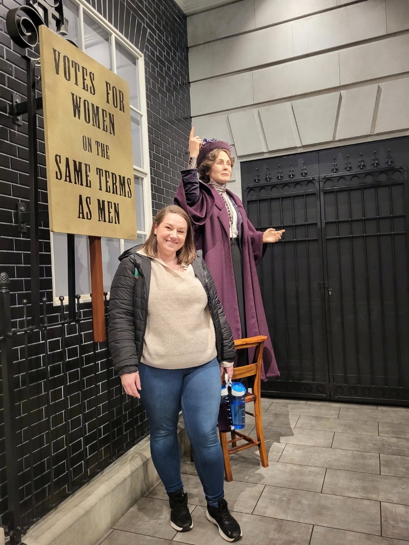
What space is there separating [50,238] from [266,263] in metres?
2.19

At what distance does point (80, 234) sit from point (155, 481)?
1.50m

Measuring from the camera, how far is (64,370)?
1911 millimetres

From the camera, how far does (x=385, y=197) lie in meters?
3.47

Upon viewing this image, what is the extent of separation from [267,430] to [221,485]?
4.23 ft

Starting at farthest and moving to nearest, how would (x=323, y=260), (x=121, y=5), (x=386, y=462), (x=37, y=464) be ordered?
1. (x=323, y=260)
2. (x=121, y=5)
3. (x=386, y=462)
4. (x=37, y=464)

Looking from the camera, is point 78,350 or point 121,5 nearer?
point 78,350

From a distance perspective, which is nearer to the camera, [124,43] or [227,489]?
[227,489]

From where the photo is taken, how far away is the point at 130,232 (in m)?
2.15

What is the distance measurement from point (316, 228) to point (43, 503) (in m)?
2.90

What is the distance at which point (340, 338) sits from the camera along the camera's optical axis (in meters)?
3.61

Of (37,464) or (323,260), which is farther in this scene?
(323,260)

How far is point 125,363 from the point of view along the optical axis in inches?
65.2

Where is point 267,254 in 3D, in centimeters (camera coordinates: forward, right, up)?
(384, 59, 17)

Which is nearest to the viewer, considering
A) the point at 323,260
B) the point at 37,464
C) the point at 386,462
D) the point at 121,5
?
the point at 37,464

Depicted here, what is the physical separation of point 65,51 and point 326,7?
2804 mm

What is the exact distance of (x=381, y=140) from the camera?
137 inches

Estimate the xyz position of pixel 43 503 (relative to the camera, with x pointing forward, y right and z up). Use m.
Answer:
(1.91, -0.76, -1.08)

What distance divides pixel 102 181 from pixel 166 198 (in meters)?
1.61

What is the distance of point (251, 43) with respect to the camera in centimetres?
382

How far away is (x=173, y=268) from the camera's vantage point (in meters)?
1.85

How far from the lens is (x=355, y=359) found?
11.7 ft

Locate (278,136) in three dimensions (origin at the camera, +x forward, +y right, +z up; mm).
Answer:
(3754, 680, 1254)
